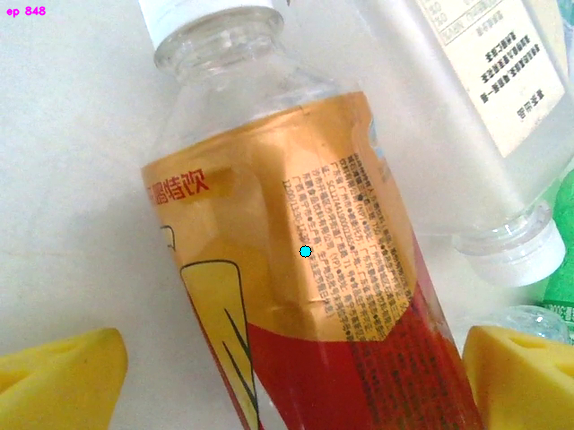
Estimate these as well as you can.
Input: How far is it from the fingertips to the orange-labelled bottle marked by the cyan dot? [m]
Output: 0.042 m, roughly.
